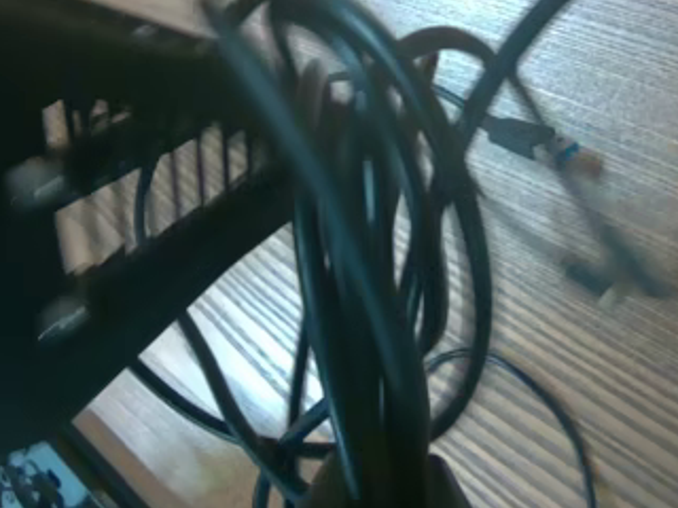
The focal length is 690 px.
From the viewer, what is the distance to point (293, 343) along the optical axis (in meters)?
0.351

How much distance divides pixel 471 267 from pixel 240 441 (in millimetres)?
159

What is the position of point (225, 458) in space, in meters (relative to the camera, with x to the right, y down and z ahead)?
(-0.061, 0.111, 0.382)

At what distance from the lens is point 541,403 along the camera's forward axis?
0.272m

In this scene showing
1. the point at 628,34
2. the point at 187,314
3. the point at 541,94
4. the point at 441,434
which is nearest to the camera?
the point at 628,34

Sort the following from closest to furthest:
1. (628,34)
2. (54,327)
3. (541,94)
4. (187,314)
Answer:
(54,327)
(628,34)
(541,94)
(187,314)

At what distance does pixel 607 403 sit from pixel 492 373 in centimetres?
4.8

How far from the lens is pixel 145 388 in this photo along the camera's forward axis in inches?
16.65

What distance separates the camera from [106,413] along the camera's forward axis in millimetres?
446

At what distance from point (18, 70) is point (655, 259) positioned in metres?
0.224

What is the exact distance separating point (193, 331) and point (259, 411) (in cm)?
6.4

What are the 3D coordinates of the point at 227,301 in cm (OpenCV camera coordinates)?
(-5.9, 2.6, 37.9)

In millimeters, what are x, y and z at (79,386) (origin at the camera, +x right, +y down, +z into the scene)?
(-39, 20, 108)

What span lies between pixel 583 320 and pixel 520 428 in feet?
0.173

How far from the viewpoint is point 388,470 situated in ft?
0.271

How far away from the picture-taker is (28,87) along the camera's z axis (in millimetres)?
88

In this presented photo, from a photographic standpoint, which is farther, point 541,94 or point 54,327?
point 541,94

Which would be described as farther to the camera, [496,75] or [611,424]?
[496,75]

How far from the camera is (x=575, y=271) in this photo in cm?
26.3

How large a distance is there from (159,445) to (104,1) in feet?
0.913

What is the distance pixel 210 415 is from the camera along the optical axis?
388 millimetres

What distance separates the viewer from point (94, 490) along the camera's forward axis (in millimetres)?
417

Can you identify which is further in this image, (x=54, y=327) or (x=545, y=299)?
(x=545, y=299)
